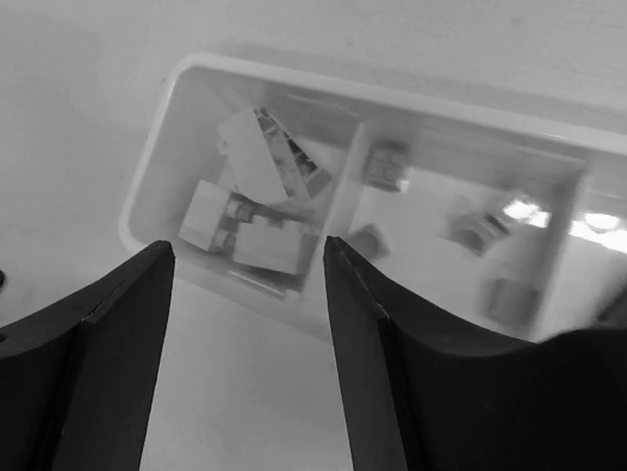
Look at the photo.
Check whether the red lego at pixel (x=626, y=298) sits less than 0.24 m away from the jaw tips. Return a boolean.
true

